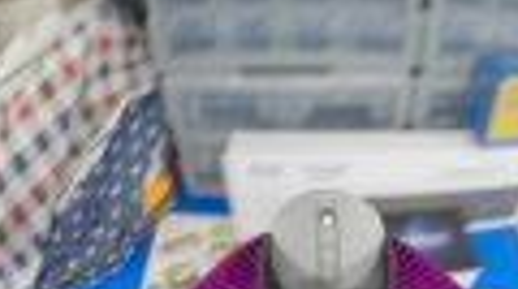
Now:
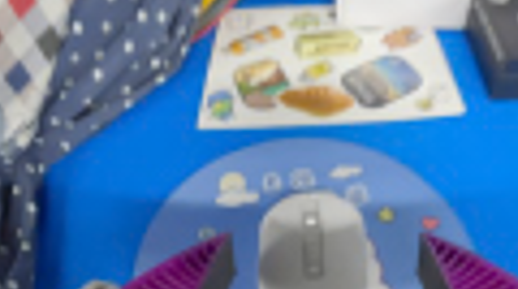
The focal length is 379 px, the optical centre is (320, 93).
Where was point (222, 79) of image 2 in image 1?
[157, 274]
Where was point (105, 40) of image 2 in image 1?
[76, 242]
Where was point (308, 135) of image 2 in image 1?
out of view
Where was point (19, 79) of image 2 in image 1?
[20, 261]
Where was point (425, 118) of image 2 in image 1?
out of view
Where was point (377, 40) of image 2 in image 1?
hidden
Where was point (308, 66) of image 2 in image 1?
hidden
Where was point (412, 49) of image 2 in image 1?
hidden
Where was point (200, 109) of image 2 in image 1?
out of view
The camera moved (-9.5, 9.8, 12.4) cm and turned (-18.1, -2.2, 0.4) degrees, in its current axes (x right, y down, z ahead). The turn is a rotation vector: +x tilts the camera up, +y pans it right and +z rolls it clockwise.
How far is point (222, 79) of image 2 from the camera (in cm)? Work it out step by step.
In image 1: (157, 274)
Lens distortion: too large to triangulate
Estimated depth ≈ 31.5 cm
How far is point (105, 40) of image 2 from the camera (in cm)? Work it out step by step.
In image 1: (76, 242)
Lens distortion: too large to triangulate
Estimated depth ≈ 25.2 cm
